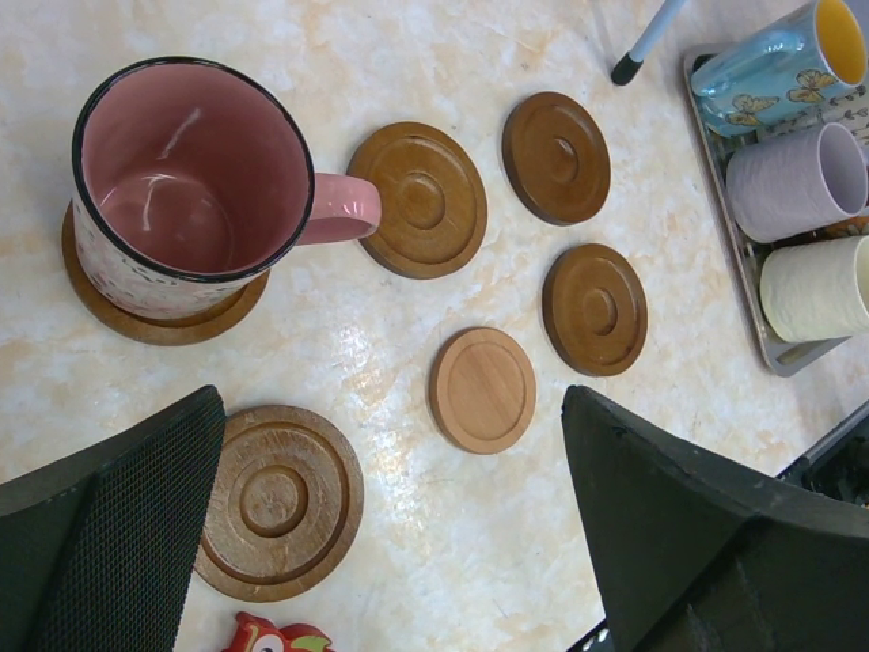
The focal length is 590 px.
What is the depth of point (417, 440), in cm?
39.3
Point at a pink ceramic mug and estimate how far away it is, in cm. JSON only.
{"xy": [201, 197], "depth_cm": 32.8}
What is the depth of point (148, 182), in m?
0.311
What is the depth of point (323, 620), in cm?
34.9
